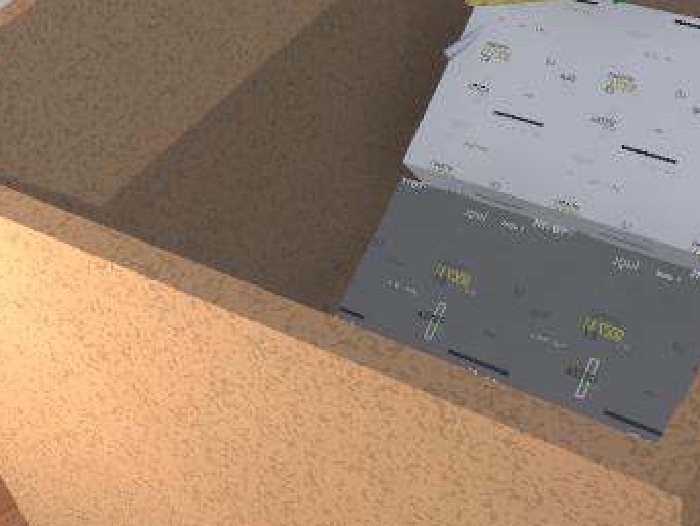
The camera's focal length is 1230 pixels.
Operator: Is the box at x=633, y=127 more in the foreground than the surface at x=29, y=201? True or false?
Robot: False
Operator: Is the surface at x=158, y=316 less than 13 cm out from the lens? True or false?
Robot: False
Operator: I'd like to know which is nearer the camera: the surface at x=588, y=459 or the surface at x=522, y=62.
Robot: The surface at x=588, y=459
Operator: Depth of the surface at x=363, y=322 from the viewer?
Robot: 50.6 cm
